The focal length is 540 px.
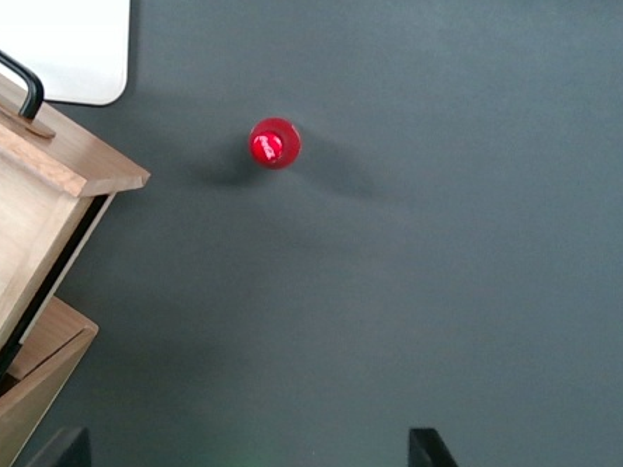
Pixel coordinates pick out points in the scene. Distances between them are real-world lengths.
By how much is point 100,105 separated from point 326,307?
1.241 feet

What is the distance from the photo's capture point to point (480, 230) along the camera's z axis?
2.245 ft

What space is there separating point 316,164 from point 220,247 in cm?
15.9

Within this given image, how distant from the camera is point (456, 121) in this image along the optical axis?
0.66m

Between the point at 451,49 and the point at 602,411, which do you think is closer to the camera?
the point at 451,49

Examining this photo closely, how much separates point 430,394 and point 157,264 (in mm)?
402

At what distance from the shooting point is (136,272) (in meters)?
0.69

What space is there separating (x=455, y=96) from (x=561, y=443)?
49.1 centimetres

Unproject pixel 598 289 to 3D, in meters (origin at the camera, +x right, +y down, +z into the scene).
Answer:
(0.361, 0.072, 0.700)

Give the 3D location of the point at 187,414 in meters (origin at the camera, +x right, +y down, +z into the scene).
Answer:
(-0.173, 0.253, 0.734)

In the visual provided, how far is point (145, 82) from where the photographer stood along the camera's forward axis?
644 mm

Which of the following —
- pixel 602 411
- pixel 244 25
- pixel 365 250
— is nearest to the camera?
pixel 244 25

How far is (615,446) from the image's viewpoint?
29.39 inches

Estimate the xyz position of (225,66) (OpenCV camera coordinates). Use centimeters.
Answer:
(-10.3, -19.7, 64.1)

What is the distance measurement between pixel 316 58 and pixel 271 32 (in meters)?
0.06

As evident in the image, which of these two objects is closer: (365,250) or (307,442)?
(365,250)

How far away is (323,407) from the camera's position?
733 millimetres

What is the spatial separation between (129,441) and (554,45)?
2.453 ft

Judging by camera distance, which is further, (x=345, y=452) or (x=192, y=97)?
(x=345, y=452)

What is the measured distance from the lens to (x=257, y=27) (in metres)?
0.63

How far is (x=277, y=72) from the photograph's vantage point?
644 mm

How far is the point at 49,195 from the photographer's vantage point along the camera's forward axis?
0.44 metres

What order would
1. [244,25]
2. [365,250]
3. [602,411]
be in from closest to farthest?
1. [244,25]
2. [365,250]
3. [602,411]
